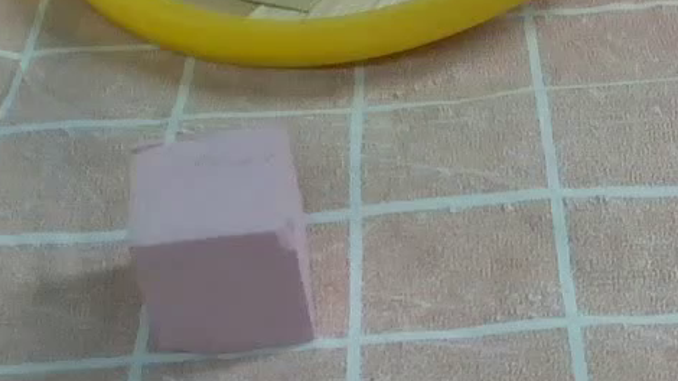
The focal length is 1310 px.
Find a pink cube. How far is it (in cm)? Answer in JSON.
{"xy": [219, 238], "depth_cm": 26.5}
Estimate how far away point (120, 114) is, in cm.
35.4
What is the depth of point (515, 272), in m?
0.297
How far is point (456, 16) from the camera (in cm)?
34.8
